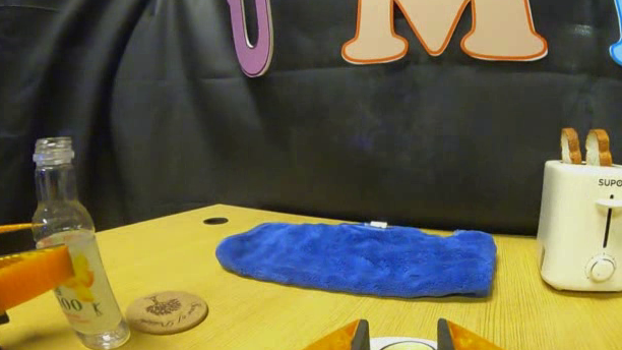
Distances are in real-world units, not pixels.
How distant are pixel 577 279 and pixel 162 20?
1.337 metres

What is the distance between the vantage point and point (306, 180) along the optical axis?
754 millimetres

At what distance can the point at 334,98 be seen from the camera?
0.683 meters

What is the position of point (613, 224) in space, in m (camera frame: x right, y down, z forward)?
(0.330, 0.063, 0.243)

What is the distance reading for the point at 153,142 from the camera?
3.317 ft

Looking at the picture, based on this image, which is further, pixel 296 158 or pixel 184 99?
pixel 184 99

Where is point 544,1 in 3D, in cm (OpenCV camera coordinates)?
(41.3, -40.0, 42.7)

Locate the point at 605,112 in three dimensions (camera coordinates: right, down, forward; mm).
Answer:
(513, -140, 398)

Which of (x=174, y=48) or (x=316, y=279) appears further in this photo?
(x=174, y=48)

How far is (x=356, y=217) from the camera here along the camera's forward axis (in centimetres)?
71.3

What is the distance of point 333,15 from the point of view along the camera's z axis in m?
0.651

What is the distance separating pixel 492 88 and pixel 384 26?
0.263 meters

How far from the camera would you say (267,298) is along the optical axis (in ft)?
1.171

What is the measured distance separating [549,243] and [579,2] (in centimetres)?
53.9

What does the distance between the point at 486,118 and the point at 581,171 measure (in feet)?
0.921

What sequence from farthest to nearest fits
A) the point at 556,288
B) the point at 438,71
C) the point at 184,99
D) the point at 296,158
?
1. the point at 184,99
2. the point at 296,158
3. the point at 438,71
4. the point at 556,288

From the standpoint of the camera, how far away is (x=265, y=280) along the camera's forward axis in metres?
0.410

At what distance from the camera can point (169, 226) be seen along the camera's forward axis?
71.6 cm

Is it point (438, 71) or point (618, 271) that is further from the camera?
point (438, 71)

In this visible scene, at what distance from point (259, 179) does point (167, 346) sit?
0.598 m

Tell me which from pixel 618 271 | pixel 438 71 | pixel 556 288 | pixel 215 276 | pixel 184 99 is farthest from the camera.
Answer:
pixel 184 99

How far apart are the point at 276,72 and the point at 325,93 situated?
14.8 centimetres

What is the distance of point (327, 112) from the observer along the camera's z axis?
69.7cm
